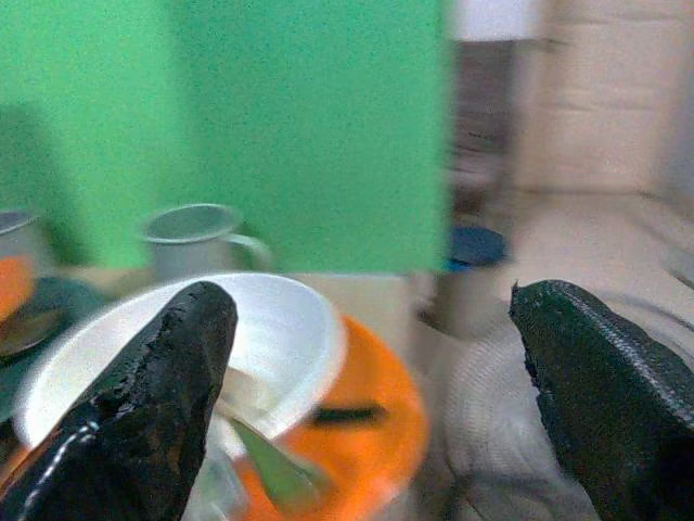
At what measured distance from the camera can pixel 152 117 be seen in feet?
1.298

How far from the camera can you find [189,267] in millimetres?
349

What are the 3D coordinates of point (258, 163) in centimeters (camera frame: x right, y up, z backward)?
(-7.9, 8.4, -39.6)

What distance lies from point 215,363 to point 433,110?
0.313m

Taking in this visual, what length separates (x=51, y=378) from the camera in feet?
0.766

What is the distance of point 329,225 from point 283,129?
0.094m

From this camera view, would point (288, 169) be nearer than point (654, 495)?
No

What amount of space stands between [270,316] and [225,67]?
215mm

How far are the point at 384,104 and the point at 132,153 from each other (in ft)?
0.788

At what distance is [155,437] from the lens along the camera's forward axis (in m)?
0.063

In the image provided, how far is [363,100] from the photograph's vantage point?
35.7 cm

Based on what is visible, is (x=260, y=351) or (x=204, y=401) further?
(x=260, y=351)

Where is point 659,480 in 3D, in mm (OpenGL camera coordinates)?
(45, -32, -63)

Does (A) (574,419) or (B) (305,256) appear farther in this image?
(B) (305,256)

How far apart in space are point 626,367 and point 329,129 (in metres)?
0.335

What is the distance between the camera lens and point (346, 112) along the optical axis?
0.363 metres

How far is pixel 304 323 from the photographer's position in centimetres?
27.4

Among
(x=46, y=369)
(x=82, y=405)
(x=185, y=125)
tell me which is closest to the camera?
(x=82, y=405)

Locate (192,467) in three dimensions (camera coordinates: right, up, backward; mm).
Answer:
(-25, -34, -71)

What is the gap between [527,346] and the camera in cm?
9.7

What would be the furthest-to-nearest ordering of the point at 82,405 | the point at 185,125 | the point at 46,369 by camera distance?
the point at 185,125 → the point at 46,369 → the point at 82,405

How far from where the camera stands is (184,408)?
70 millimetres

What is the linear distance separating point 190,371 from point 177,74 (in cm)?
36.6
